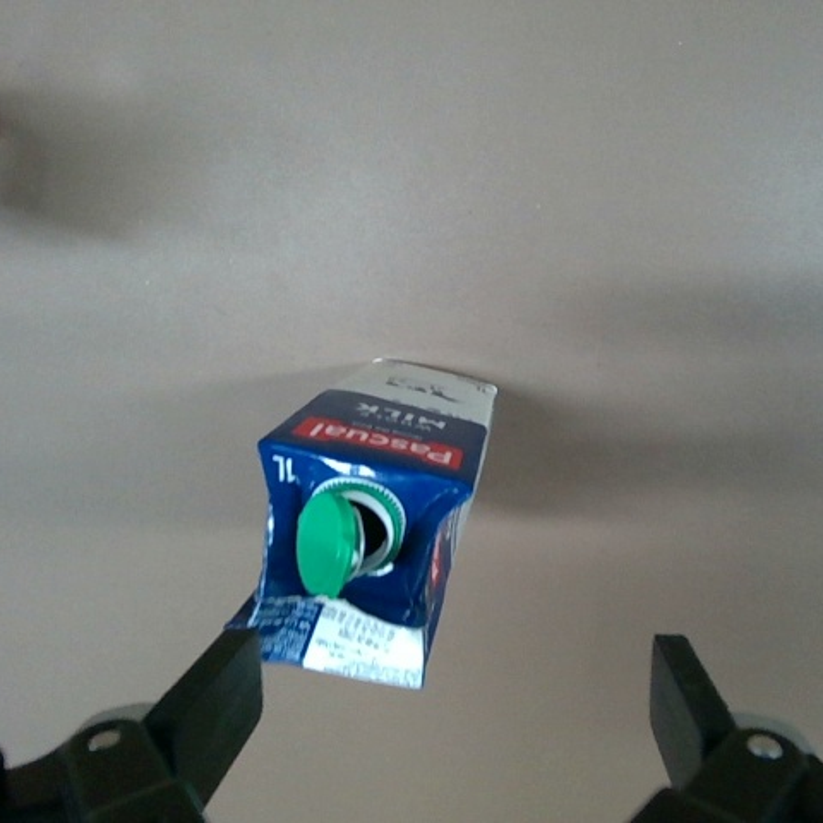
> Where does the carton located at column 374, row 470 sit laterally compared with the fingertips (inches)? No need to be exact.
Roughly 1in to the left for the carton.
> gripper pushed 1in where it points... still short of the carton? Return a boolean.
true
